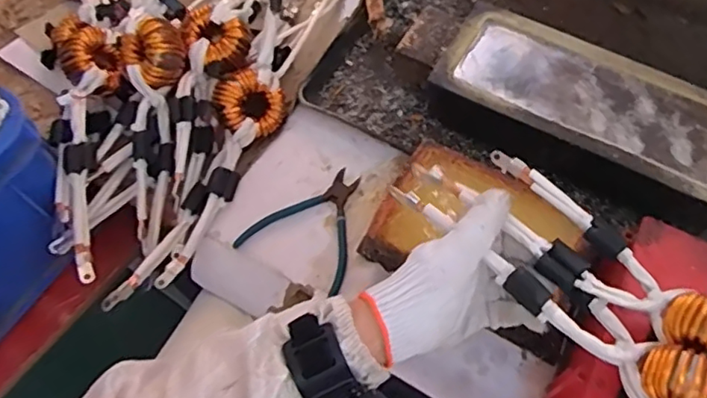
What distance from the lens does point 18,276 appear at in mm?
678

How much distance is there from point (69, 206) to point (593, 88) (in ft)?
1.895

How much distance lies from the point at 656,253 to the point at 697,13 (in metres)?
0.489

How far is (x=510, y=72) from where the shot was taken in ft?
2.017

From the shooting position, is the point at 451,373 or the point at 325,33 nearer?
the point at 451,373

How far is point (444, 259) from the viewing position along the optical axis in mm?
399

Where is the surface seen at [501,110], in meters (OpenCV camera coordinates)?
(0.161, -0.096, 0.599)

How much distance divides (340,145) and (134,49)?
0.850 feet

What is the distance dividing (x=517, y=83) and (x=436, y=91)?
125mm

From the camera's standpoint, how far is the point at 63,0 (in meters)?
0.857

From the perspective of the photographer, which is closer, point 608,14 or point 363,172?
point 363,172

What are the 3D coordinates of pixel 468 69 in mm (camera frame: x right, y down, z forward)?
(130, -146, 623)

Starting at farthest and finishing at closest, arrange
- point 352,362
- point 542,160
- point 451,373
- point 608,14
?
point 608,14 → point 542,160 → point 451,373 → point 352,362

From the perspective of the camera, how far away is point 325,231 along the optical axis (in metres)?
0.639

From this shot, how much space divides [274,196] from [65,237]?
0.751ft

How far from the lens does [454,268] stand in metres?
0.398

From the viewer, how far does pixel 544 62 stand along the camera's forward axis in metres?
0.618

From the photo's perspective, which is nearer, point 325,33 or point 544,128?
point 544,128

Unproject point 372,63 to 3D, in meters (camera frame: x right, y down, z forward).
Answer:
(0.028, -0.178, 0.748)

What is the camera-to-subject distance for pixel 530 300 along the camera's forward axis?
1.315 feet

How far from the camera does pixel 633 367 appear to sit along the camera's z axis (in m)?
0.382

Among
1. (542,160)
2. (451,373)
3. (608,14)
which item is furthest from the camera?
(608,14)

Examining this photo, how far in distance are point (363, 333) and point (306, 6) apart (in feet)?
1.886
